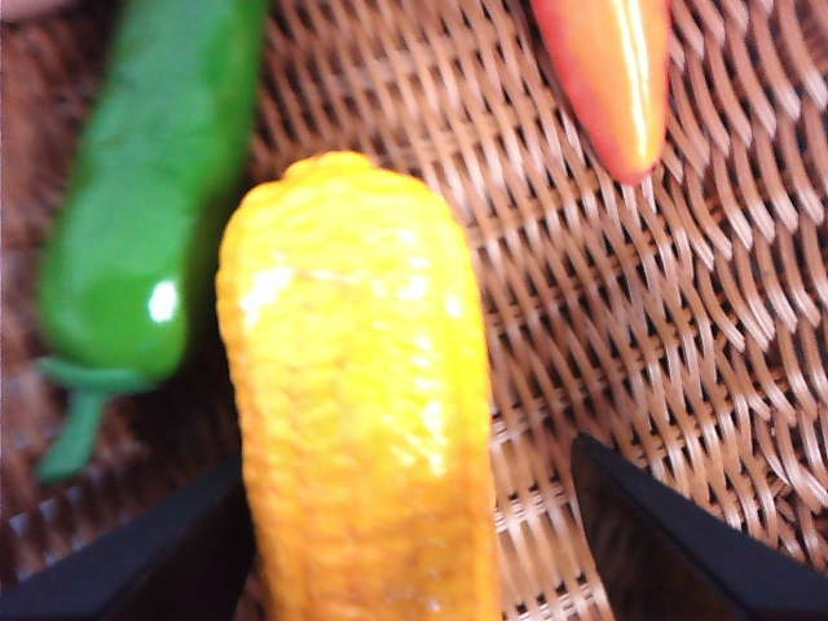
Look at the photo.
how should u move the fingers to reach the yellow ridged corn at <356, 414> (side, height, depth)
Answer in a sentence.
The three-part move needed to put the fingertips on the yellow ridged corn at <356, 414> is 12 millimeters left, 23 millimeters up and 24 millimeters back.
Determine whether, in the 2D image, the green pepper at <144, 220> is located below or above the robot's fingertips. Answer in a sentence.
The green pepper at <144, 220> appears above the robot's fingertips in the 2D image.
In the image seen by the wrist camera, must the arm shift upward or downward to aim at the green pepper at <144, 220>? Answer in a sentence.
For pointing at the green pepper at <144, 220>, the required shift in the wrist image is up.
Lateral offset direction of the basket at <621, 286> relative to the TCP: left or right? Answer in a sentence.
In this image, the basket at <621, 286> sits on the gripper's right.
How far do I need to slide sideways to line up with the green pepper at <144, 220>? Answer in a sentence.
The arm's lateral step to align the jaws with the green pepper at <144, 220> is 53 millimeters left.
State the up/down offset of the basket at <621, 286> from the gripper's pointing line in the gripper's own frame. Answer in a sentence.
The vertical component of the basket at <621, 286>'s offset from the gripper axis, in the wrist image, is 26 millimeters up.
